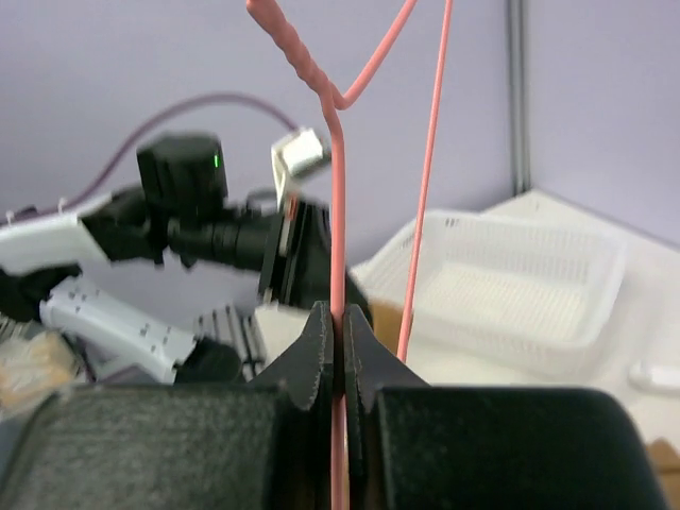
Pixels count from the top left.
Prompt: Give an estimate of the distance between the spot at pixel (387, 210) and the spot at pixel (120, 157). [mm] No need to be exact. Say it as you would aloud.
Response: Five hundred twenty-four millimetres

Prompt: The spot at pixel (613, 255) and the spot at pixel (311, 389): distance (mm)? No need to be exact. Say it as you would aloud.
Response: Six hundred fifty-one millimetres

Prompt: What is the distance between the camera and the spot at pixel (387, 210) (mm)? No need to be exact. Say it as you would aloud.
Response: Nine hundred seventeen millimetres

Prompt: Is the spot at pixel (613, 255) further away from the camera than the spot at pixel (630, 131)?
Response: No

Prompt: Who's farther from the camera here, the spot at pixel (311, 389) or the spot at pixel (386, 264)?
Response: The spot at pixel (386, 264)

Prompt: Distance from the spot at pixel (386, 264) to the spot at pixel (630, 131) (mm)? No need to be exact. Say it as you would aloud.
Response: Four hundred sixty-nine millimetres

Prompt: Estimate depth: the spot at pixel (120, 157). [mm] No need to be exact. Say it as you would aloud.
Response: Six hundred seventy-five millimetres

